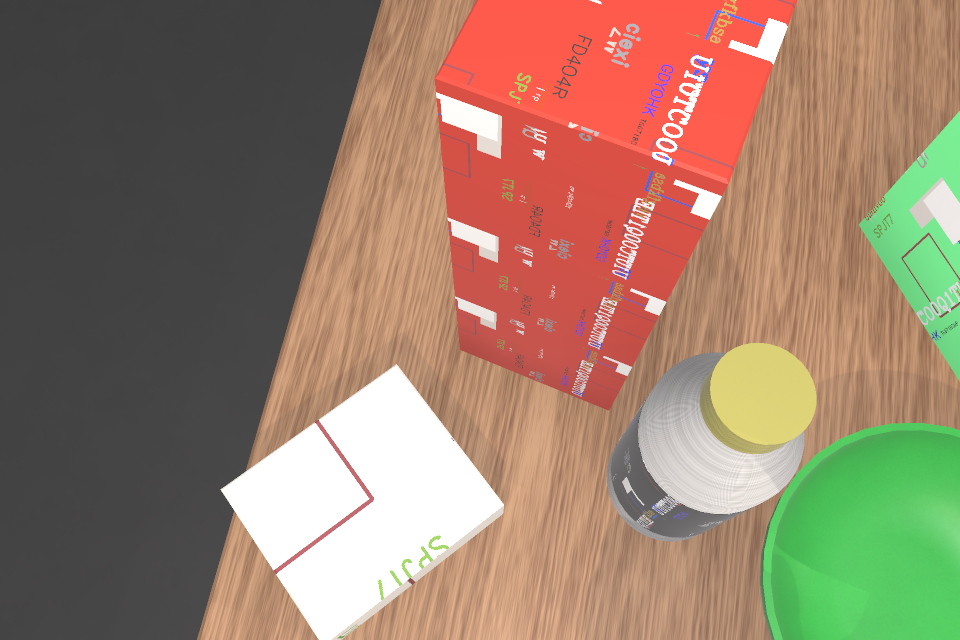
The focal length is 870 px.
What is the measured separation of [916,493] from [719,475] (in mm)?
151

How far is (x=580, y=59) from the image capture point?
208 millimetres

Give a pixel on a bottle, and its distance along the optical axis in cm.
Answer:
[712,441], 26.2 cm

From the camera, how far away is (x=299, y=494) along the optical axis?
1.153 ft

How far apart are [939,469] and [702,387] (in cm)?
16.7

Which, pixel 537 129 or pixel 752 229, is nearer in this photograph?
pixel 537 129

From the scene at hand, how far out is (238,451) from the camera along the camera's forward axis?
3.359 ft

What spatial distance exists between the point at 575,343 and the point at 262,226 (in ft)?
2.84

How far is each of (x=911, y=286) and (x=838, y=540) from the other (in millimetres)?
123

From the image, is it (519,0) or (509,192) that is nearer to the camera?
(519,0)

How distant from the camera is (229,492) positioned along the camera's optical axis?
0.35m

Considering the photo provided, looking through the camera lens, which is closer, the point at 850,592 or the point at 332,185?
the point at 850,592

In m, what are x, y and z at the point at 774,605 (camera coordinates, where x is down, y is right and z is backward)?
(0.112, 0.115, -0.341)

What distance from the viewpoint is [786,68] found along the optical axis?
453 millimetres

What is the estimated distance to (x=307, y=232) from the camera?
3.682ft

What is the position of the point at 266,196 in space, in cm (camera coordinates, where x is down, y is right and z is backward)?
(-16.2, -27.9, -114.1)

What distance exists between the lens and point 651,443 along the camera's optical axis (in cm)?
28.5

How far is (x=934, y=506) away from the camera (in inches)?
14.47
